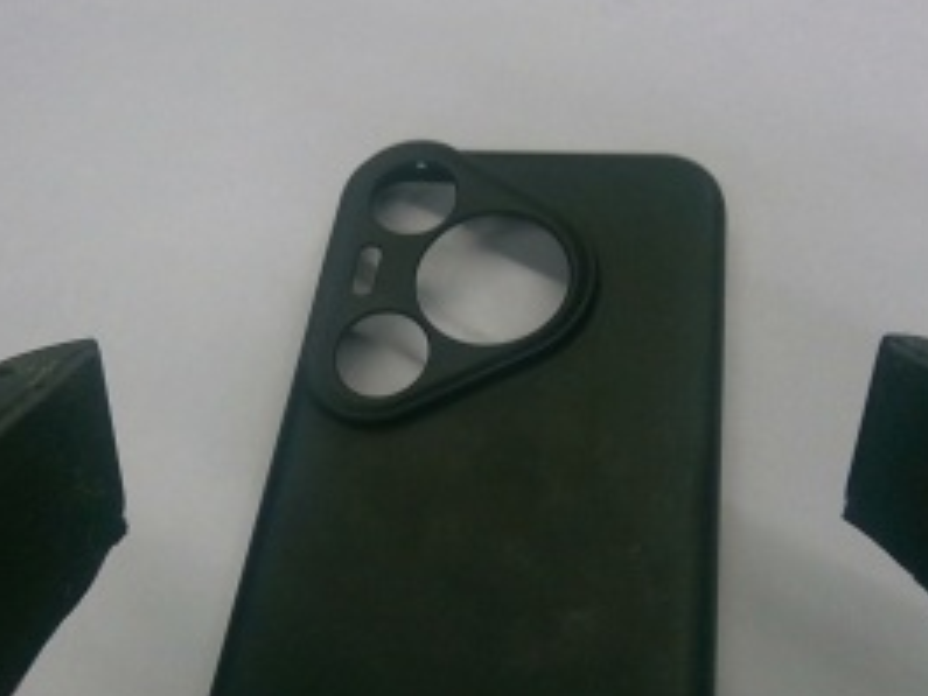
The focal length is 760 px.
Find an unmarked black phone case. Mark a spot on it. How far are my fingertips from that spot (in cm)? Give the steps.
Where the fingertips would meet: pixel (489, 425), depth ~ 11.2 cm
Unmarked black phone case: pixel (471, 655), depth ~ 11.6 cm
Ahead = object depth - fingertip depth = 11.6 - 11.2 = 0.4 cm
Right of the fingertips ~ -0.2 cm
Down from the fingertips ~ 3.5 cm
Total distance = sqrt(ahead**2 + right**2 + down**2) = sqrt(0.4**2 + (-0.2)**2 + 3.5**2) = 3.5 cm
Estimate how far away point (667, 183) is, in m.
0.148
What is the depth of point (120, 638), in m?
0.137
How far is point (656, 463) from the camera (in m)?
0.124
